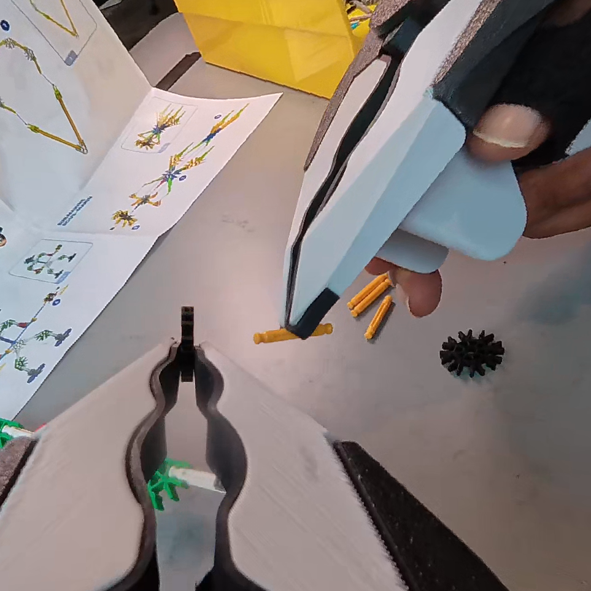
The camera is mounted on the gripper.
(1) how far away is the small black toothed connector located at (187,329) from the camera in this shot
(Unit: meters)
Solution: 0.141
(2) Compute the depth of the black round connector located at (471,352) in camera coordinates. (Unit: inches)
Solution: 8.8
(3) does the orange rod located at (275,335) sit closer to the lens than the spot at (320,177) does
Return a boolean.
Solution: true
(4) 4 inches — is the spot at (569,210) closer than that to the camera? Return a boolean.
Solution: false
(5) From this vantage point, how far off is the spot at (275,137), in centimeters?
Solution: 42.0
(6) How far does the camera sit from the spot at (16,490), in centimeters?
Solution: 7.2
